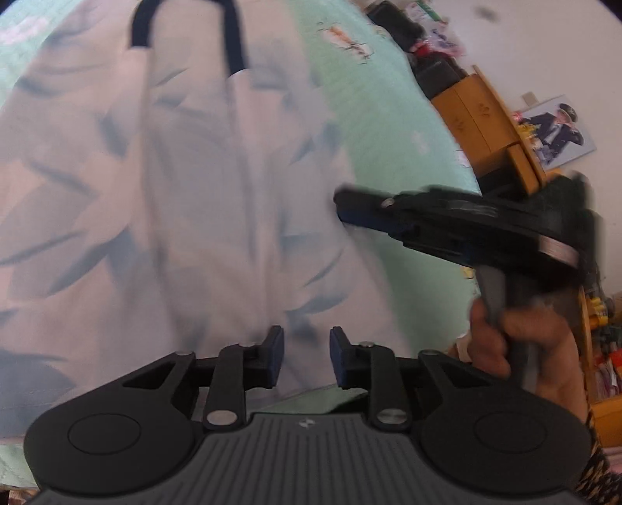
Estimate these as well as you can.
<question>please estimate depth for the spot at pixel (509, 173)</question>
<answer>roughly 105.3cm</answer>
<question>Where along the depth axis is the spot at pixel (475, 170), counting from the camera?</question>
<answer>roughly 117.1cm</answer>
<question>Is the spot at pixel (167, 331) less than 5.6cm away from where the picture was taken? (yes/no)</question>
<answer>no</answer>
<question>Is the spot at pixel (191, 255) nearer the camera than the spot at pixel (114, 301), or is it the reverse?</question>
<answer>the spot at pixel (114, 301)</answer>
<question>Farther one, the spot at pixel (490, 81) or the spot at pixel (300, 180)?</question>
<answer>the spot at pixel (490, 81)</answer>
